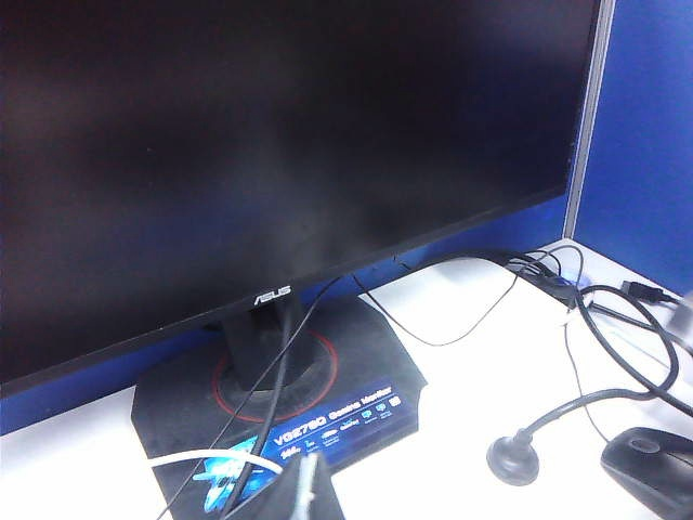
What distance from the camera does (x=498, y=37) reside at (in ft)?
1.23

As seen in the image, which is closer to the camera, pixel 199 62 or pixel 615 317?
pixel 199 62

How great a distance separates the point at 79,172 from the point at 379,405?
0.985ft

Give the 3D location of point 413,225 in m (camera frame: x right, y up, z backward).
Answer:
(0.050, 0.031, -0.427)

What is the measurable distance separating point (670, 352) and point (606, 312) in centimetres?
9.8

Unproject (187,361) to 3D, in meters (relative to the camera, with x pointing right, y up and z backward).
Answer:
(-0.174, -0.104, -0.512)

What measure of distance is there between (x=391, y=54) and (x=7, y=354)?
1.061 feet

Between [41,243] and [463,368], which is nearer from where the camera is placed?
[41,243]

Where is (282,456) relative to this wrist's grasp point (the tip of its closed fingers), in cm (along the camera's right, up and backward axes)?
(-5.1, -12.3, -31.1)

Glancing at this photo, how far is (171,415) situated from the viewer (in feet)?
1.48

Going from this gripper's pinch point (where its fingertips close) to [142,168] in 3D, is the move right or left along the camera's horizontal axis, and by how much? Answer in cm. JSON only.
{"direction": "left", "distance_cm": 12.1}

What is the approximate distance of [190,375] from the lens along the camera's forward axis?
1.621 ft

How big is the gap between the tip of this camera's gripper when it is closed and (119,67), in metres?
0.26

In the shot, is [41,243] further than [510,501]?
No

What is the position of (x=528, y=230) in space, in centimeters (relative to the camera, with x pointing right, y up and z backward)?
(25.7, 4.6, -73.0)

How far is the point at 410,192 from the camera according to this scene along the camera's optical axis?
0.41 meters

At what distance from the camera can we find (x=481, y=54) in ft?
1.23

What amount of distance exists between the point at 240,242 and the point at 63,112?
13.4cm

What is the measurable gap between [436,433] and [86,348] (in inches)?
11.17

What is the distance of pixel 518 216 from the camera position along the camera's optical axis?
2.315ft

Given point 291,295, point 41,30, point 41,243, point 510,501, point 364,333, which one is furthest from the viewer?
point 364,333

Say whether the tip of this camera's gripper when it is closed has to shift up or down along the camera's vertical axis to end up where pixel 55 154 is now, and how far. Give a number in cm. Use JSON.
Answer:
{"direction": "up", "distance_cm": 9.8}

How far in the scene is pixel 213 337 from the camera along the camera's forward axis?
0.54 metres

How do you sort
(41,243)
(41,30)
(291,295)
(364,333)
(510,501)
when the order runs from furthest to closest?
(364,333)
(291,295)
(510,501)
(41,243)
(41,30)

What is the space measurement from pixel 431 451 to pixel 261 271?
0.21m

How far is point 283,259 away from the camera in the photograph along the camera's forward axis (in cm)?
38.2

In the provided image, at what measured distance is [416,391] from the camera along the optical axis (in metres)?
0.45
